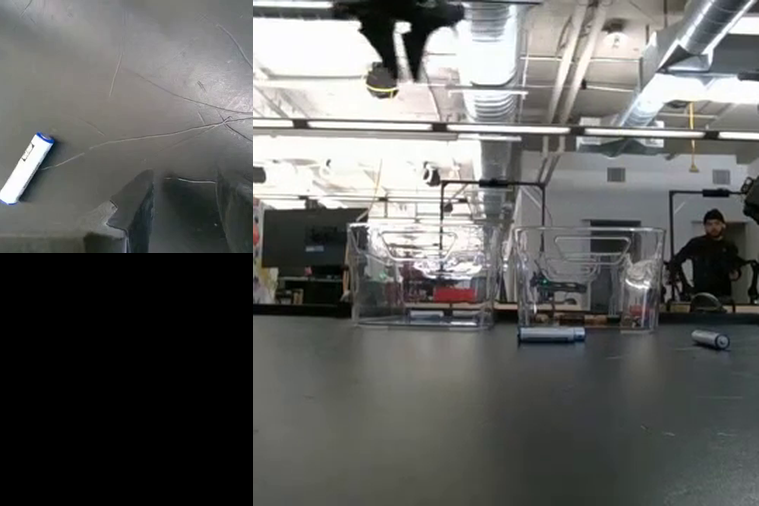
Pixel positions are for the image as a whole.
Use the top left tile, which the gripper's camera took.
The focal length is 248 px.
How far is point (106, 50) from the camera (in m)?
0.138
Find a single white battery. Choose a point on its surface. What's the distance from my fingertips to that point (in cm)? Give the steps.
Where the fingertips would meet: at (184, 180), depth ≈ 10.9 cm
Single white battery: at (25, 168), depth ≈ 13.4 cm
Ahead = object depth - fingertip depth = 13.4 - 10.9 = 2.5 cm
Right of the fingertips ≈ -8.4 cm
Down from the fingertips ≈ -0.2 cm
Straight-line distance = sqrt(ahead^2 + right^2 + down^2) = sqrt(2.5^2 + (-8.4)^2 + (-0.2)^2) = 8.8 cm
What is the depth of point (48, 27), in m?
0.151
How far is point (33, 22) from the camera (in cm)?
15.5
